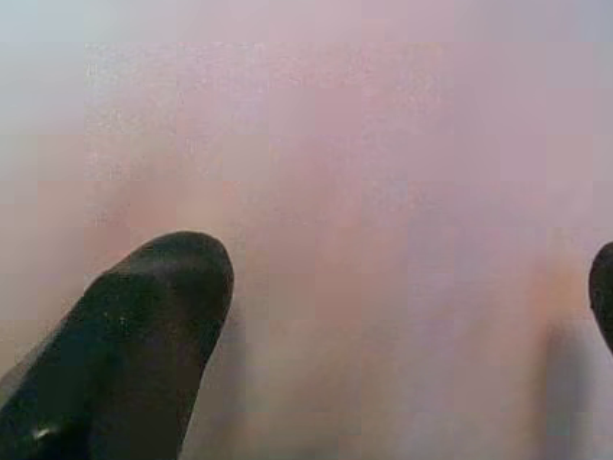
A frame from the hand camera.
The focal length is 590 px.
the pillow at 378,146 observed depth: 0.129 m
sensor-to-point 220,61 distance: 0.134 m
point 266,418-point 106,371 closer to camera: point 106,371
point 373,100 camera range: 0.133 m
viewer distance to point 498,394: 0.120 m
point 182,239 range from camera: 0.103 m
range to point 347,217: 0.123 m
